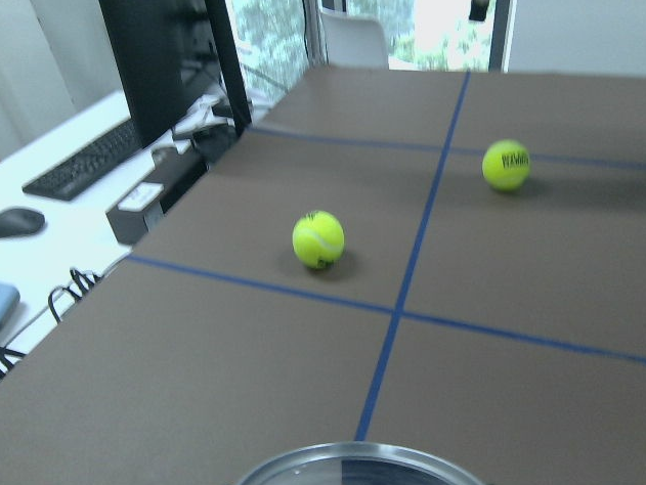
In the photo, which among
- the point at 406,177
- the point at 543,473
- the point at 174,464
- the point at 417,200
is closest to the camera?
the point at 543,473

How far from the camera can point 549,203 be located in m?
0.703

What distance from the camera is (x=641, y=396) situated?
0.450 metres

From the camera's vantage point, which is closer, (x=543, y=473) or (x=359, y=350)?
(x=543, y=473)

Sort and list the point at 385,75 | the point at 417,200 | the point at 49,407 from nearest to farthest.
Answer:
1. the point at 49,407
2. the point at 417,200
3. the point at 385,75

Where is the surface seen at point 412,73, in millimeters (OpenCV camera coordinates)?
(215, -410, 1151)

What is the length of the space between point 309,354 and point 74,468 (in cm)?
24.6

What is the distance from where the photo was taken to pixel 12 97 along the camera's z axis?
206.3 centimetres

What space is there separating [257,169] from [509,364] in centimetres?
54.1

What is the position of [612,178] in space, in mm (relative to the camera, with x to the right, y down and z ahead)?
(452, -100, 739)

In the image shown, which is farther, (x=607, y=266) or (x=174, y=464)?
(x=607, y=266)

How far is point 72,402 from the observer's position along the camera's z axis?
1.616 ft

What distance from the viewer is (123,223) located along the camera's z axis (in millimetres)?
839

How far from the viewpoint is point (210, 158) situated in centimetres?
100.3

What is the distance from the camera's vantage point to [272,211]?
74.3cm

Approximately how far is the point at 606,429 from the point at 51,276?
2.726 ft

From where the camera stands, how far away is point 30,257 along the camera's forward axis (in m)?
0.868

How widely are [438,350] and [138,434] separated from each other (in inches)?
12.39

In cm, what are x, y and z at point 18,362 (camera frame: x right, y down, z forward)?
(-34.7, 13.7, 53.9)

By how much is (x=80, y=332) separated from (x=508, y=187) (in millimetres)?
619

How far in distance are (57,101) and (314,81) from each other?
1411 millimetres

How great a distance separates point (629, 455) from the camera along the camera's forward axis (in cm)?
40.8

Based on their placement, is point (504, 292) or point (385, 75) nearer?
point (504, 292)
